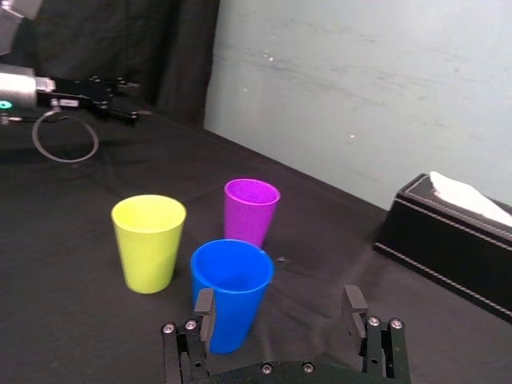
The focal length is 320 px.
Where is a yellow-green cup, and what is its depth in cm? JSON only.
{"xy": [148, 220], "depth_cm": 31.7}
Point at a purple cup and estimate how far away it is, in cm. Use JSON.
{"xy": [241, 220], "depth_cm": 35.1}
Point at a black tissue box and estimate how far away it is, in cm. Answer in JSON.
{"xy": [459, 248], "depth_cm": 37.7}
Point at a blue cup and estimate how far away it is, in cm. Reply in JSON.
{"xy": [235, 268], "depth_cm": 28.6}
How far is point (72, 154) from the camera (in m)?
0.545
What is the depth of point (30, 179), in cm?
45.2
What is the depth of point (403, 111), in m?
0.747
